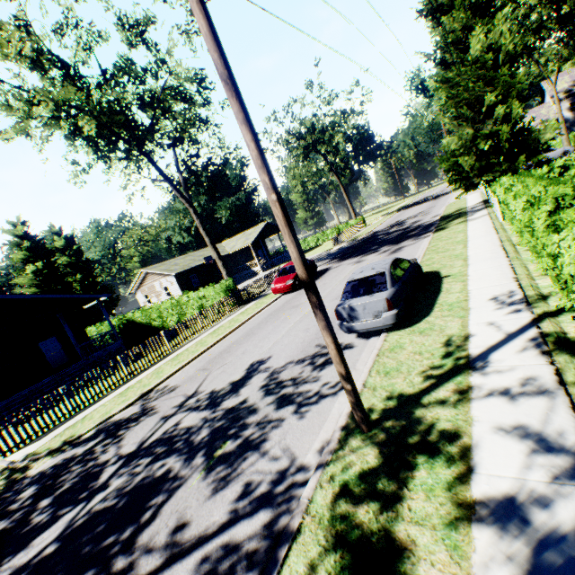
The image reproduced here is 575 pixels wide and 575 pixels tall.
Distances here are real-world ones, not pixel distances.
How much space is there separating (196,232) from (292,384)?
54.4 meters

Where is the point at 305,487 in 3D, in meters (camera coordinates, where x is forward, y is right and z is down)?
(4.33, 0.26, 3.01)

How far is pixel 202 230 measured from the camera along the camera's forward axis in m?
22.5

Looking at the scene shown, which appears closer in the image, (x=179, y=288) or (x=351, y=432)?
(x=351, y=432)

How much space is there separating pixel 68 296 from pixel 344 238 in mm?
30849

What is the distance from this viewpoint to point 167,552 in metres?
4.18

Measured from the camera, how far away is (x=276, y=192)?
4.05 metres

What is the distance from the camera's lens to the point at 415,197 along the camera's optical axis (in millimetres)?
78438

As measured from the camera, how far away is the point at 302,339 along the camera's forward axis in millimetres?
10195

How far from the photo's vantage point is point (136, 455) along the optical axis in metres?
7.08

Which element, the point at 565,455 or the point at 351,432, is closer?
the point at 565,455

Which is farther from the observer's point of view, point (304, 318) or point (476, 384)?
point (304, 318)

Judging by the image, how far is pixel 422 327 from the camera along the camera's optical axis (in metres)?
7.37

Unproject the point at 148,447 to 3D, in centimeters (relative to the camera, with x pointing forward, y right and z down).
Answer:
(718, -347, 400)

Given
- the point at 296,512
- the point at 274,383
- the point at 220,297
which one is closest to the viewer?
the point at 296,512

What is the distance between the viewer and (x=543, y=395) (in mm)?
4098

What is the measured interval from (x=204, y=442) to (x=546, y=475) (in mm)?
5932

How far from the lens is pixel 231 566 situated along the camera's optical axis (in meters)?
3.64

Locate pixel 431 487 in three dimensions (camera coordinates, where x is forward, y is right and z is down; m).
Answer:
(3.49, 1.75, 2.42)

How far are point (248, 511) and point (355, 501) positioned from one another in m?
1.70

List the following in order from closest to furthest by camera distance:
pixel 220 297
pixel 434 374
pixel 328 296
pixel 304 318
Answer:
pixel 434 374, pixel 304 318, pixel 328 296, pixel 220 297

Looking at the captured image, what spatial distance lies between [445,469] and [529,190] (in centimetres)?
994

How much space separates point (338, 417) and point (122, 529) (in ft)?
13.8
